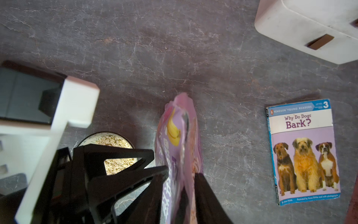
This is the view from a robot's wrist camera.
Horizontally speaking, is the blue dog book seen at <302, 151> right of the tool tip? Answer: Yes.
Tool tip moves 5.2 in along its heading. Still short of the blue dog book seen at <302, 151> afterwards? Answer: Yes.
